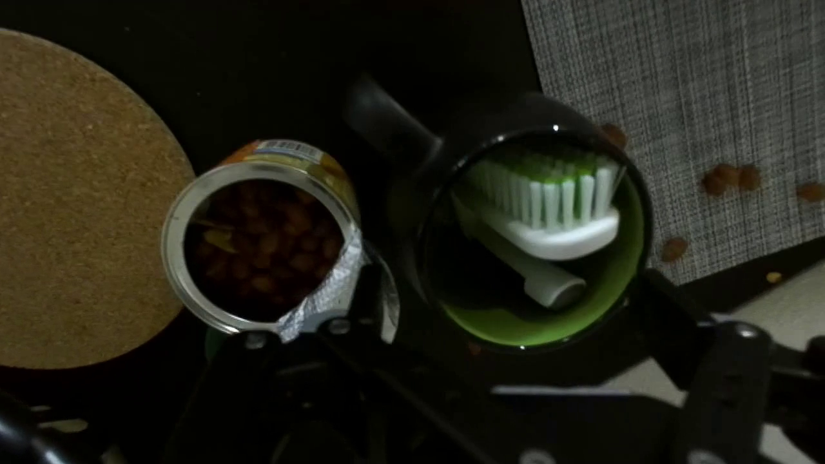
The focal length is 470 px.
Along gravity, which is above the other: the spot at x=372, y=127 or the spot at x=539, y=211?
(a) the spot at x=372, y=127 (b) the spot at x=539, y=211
b
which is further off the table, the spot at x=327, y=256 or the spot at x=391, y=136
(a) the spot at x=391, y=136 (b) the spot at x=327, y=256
a
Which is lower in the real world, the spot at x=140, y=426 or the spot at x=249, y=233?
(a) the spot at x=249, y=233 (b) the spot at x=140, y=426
b
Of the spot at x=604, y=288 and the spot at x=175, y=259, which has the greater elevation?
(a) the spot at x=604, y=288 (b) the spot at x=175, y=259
a
